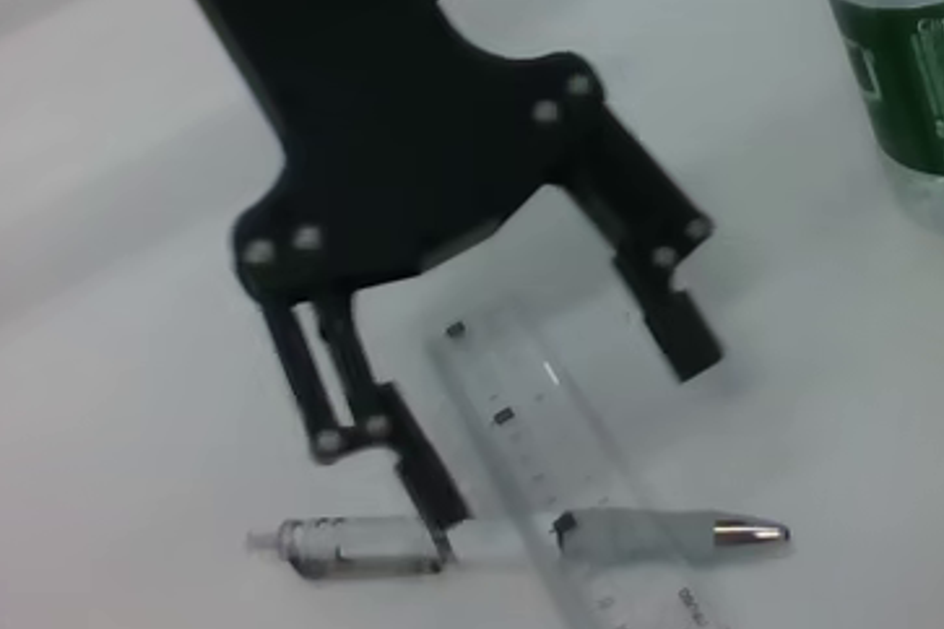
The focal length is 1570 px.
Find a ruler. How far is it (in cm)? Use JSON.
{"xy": [638, 617], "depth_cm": 36.3}
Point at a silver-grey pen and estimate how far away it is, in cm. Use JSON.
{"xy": [591, 536], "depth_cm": 37.4}
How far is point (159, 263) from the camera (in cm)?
54.3
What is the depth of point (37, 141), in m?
0.641
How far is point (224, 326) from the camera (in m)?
0.504
